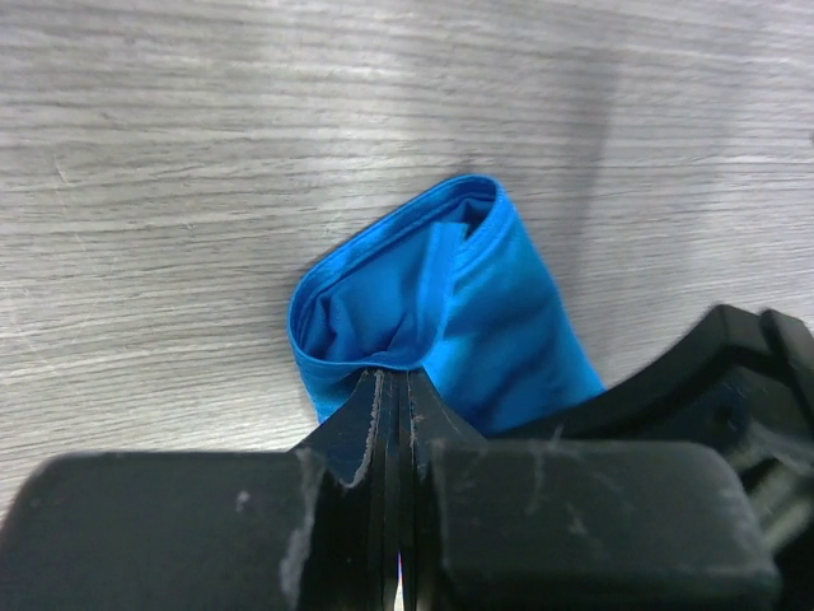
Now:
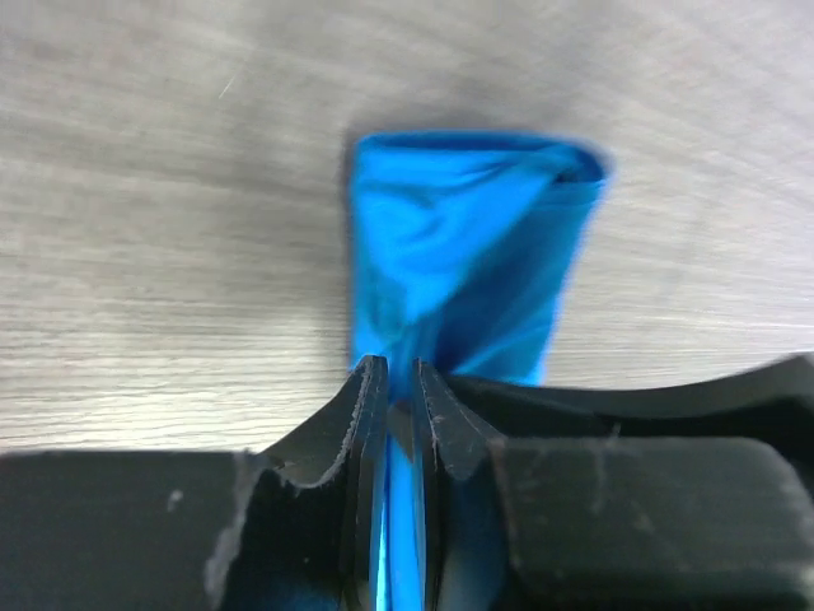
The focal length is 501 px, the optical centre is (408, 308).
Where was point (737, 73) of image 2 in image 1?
[719, 63]
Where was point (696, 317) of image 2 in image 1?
hidden
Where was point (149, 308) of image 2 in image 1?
hidden
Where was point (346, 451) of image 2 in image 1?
on the gripper
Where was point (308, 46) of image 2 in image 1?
[180, 202]
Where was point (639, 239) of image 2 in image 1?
[642, 270]
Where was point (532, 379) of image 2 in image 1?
hidden
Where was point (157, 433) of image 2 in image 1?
hidden
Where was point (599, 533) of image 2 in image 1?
on the gripper
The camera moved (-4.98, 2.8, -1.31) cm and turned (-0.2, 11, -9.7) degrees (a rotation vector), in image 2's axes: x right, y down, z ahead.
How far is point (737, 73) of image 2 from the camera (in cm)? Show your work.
Match in image 1: (719, 63)
Lens distortion: small
Without the rotation = (719, 63) rotated by (0.2, -11, 9.7) degrees = (631, 128)
Disparity in x = 631 − 737 = -106 px
Pixels from centre = 631 − 408 = 223 px
Depth = (focal length × move right − pixels from centre × move ahead) / disparity = (501 × (-4.98) − 223 × (-1.31)) / (-106) = (-2494.98 − (-292.13)) / (-106) = -2202.85 / (-106) = 20.8 cm
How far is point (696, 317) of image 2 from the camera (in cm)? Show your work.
Match in image 1: hidden, so can't triangulate
Depth ≈ 28.7 cm
